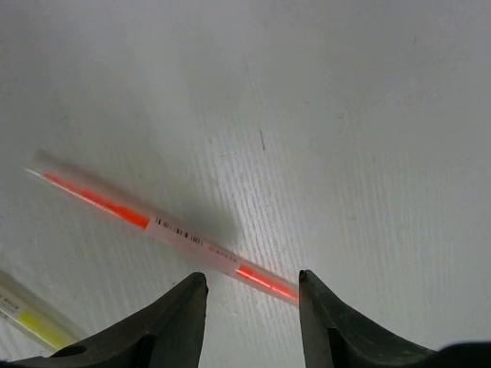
Q: Suppose the yellow pen seen at x=7, y=304 slid a tiny bit right within the picture. Would its on-screen distance from the orange pen seen at x=165, y=228 grow?
A: no
Q: If the image is given a quarter turn clockwise, would the yellow pen seen at x=7, y=304 end up above or below the orange pen seen at x=165, y=228?
A: above
